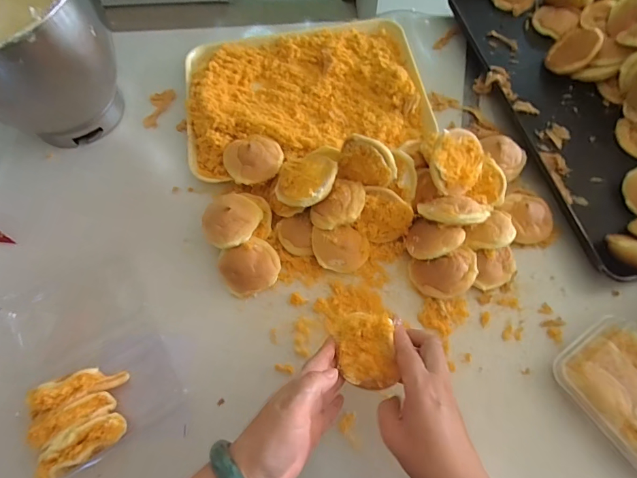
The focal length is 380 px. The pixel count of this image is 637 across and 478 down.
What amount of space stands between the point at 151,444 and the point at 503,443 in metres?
0.402

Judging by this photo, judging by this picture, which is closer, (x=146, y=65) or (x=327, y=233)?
(x=327, y=233)

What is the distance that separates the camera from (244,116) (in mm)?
578

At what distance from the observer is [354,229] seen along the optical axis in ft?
1.686

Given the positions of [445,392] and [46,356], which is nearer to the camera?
[445,392]

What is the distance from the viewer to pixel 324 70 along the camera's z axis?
64.4cm

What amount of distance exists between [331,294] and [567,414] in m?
0.302

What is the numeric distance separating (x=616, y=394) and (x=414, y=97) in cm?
46.7

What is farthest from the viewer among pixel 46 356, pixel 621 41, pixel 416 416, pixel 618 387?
pixel 621 41

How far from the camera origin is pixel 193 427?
0.445 meters

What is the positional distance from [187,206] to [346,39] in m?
0.400

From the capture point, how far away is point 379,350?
0.387 metres

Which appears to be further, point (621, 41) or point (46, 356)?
point (621, 41)

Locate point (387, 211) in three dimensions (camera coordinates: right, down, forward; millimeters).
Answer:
(91, -36, 499)

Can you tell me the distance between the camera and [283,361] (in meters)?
0.472

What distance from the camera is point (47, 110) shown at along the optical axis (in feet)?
1.770

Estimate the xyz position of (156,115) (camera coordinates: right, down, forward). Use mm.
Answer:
(-271, -207, 636)

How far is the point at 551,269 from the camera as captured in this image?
51.5cm

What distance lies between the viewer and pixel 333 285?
1.663 ft

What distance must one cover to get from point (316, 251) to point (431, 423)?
247 mm

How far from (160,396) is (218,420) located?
7.7cm

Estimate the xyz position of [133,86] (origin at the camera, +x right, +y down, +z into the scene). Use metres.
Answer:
(-0.315, -0.259, 0.648)

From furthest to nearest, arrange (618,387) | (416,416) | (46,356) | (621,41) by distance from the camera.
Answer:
1. (621,41)
2. (46,356)
3. (618,387)
4. (416,416)
